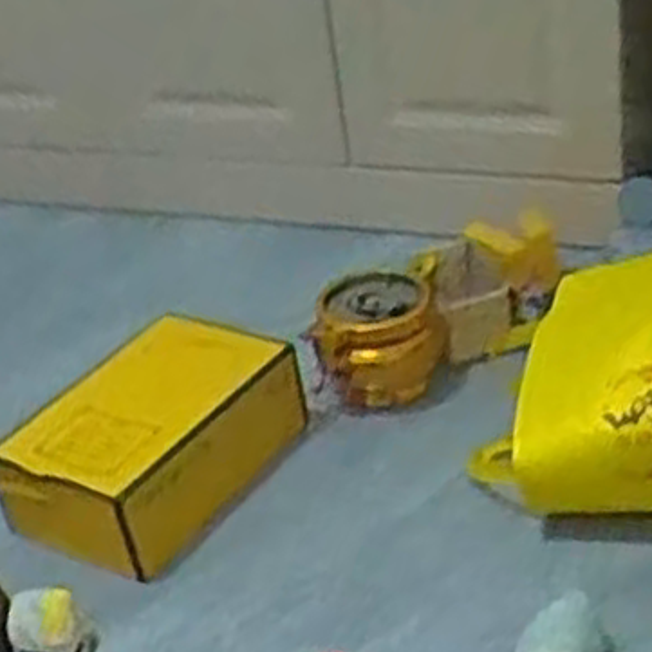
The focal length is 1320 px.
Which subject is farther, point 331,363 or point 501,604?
point 331,363

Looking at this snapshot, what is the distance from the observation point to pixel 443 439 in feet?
4.605

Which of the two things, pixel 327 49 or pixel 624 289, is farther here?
pixel 327 49

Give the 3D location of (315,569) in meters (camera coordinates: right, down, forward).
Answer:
(-0.010, 0.214, 1.144)

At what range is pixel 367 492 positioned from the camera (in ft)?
4.260

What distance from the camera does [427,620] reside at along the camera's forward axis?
110.6 centimetres

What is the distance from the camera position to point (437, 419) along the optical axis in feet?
4.662

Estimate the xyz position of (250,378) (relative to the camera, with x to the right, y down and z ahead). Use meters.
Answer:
(-0.076, 0.053, 1.335)

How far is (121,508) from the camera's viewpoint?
4.072ft

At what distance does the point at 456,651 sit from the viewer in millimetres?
1082

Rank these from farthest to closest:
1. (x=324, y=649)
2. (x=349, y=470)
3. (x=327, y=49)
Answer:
(x=327, y=49) → (x=349, y=470) → (x=324, y=649)

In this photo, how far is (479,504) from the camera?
1.229 meters

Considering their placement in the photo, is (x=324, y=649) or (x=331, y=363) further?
(x=331, y=363)

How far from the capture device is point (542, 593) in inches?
43.65

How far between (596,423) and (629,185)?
1.824 feet

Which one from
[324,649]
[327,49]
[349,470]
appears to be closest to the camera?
[324,649]

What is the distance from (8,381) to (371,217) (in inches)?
21.37

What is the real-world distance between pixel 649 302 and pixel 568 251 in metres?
0.500

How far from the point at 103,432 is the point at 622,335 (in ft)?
1.671

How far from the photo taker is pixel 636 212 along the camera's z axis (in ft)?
5.275

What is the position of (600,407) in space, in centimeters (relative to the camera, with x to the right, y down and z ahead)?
(23.9, 7.0, 113.1)

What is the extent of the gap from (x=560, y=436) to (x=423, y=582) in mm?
185

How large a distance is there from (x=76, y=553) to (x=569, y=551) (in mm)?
485
